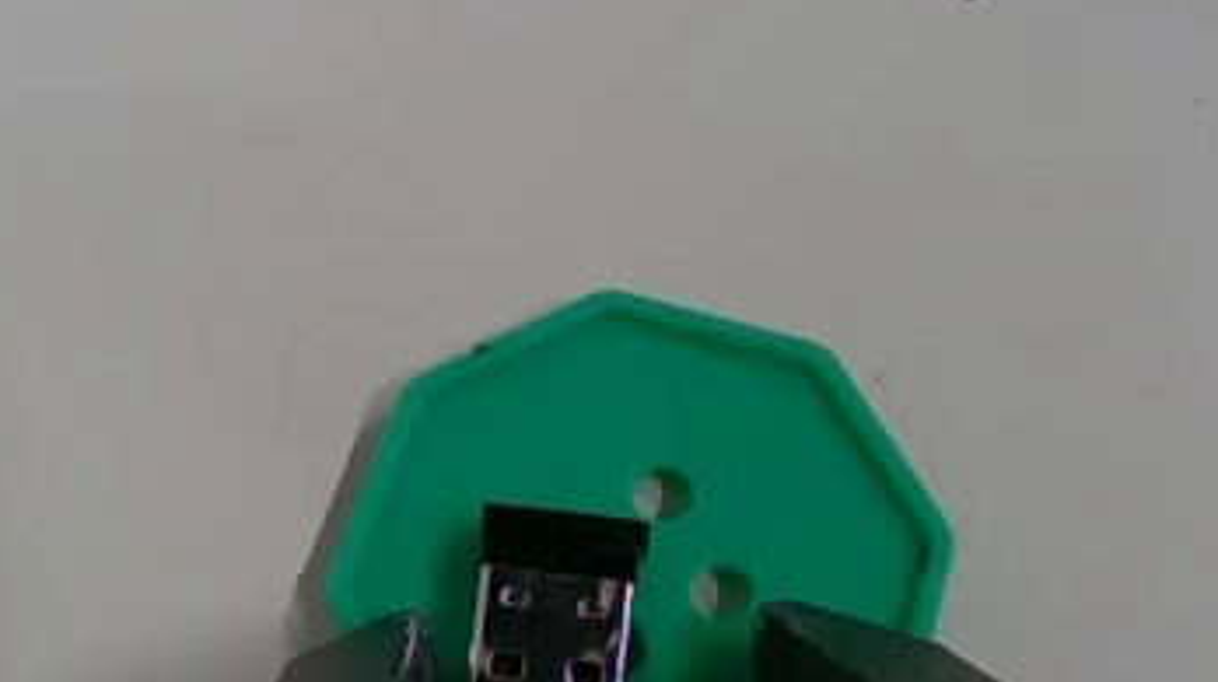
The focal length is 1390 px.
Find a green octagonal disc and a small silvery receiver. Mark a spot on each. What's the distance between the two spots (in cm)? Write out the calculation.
Green octagonal disc: at (638, 582), depth ≈ 10.6 cm
Small silvery receiver: at (561, 648), depth ≈ 10.1 cm
Gap across the image ≈ 0.8 cm
Depth gap = 10.6 - 10.1 = 0.5 cm
Distance = √(gap across the image² + depth gap²) = √(0.8² + 0.5²) = 0.9 cm
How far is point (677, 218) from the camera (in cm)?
12.0
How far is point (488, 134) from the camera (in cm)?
12.6
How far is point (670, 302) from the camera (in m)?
0.12
